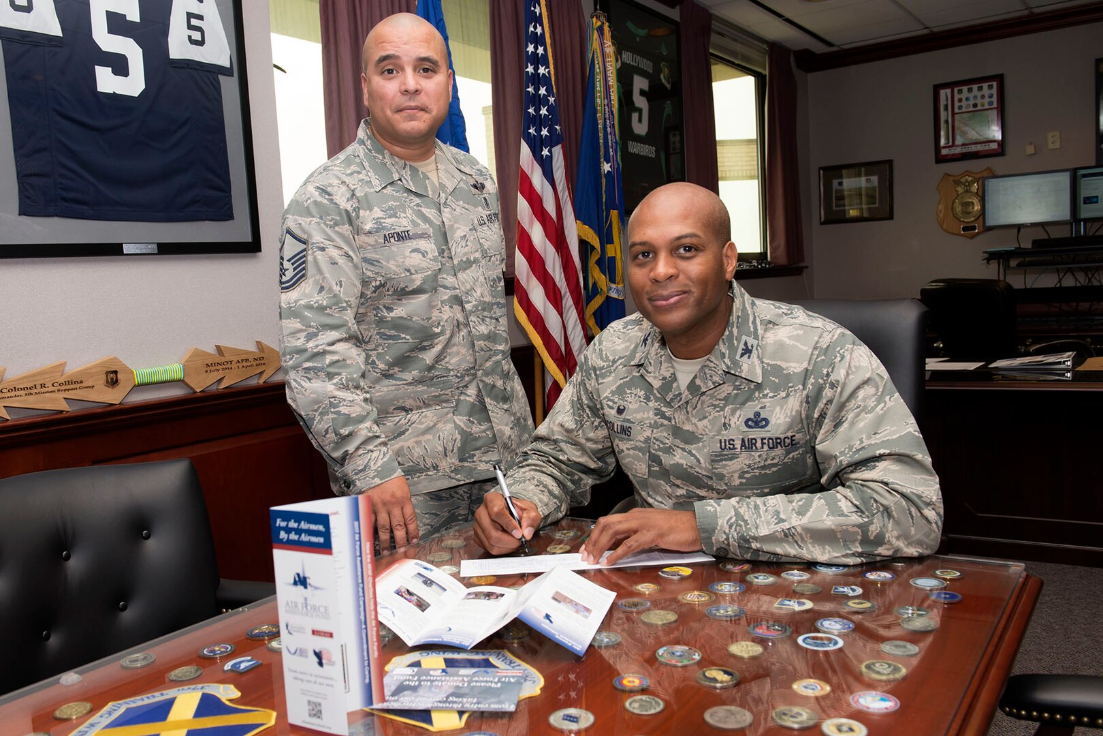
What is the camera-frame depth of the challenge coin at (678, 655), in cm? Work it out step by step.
Edges: (656, 655), (701, 655)
Actual size parallel to the image plane ≈ 5.0 cm
Size in the image = 701 - 656 = 45 px
Focal length ≈ 830 px
Depth = focal length · actual size / size in the image = 830 · 5.0 / 45 = 92.2 cm
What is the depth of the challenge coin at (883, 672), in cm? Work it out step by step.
Edges: (859, 668), (906, 674)
Actual size parallel to the image plane ≈ 4.8 cm
Size in the image = √((906 - 859)² + (674 - 668)²) = 47 px
Depth = focal length · actual size / size in the image = 830 · 4.8 / 47 = 84.8 cm
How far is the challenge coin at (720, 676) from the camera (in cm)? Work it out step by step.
Edges: (696, 677), (739, 677)
Actual size parallel to the image plane ≈ 4.4 cm
Size in the image = 739 - 696 = 43 px
Depth = focal length · actual size / size in the image = 830 · 4.4 / 43 = 84.9 cm
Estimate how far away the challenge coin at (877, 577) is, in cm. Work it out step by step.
Edges: (863, 576), (895, 576)
Actual size parallel to the image plane ≈ 4.3 cm
Size in the image = 895 - 863 = 32 px
Depth = focal length · actual size / size in the image = 830 · 4.3 / 32 = 111.5 cm
